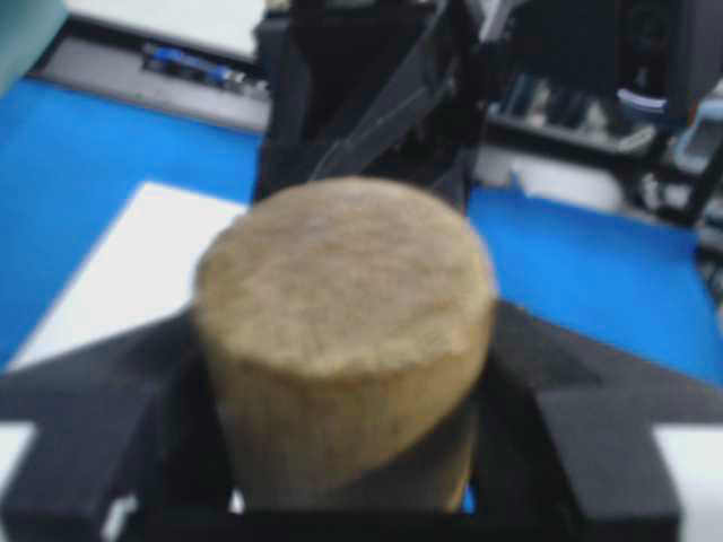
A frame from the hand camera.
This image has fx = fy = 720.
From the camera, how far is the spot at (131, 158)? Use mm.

631

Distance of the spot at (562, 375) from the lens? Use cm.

11.0

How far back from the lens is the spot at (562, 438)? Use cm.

8.6

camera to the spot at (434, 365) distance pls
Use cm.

9.8

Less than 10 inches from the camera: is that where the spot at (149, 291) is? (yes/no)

No

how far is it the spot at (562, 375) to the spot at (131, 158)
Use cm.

57.8

